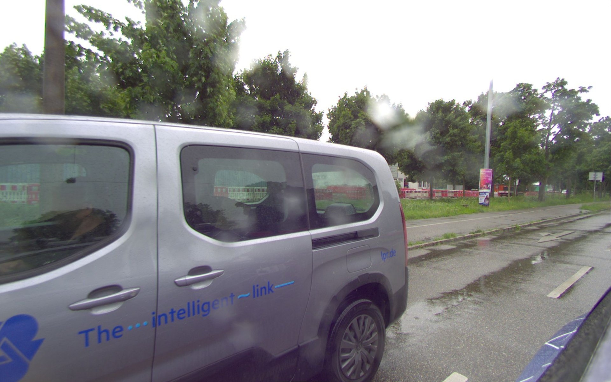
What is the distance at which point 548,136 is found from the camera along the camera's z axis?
30831mm

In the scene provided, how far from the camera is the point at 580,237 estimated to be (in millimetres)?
10630

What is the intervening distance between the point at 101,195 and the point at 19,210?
0.29m

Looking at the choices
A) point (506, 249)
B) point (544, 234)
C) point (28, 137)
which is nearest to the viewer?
point (28, 137)

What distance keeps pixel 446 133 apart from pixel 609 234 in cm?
2089

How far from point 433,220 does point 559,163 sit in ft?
93.1

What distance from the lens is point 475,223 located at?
13.3 meters

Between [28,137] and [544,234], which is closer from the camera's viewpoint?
[28,137]

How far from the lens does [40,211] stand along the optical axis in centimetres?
116

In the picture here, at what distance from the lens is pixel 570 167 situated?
39.4m

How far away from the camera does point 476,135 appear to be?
103 ft

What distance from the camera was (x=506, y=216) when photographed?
54.4ft

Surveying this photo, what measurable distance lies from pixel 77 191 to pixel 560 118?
137 feet

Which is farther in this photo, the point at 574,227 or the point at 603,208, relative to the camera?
the point at 603,208

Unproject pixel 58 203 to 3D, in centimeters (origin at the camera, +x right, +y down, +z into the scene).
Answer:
(-99, 6, 129)

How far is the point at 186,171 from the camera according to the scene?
1582mm

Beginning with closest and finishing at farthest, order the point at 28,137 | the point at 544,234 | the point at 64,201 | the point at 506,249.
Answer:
the point at 28,137 < the point at 64,201 < the point at 506,249 < the point at 544,234

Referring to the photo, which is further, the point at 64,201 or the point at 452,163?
the point at 452,163

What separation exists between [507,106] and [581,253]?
3064 centimetres

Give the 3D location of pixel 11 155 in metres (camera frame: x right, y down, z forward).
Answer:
(-1.05, -0.11, 1.14)

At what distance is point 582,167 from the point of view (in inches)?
1505

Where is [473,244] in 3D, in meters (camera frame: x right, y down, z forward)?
(4.84, 1.56, 8.87)

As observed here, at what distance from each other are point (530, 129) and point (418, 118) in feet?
33.8
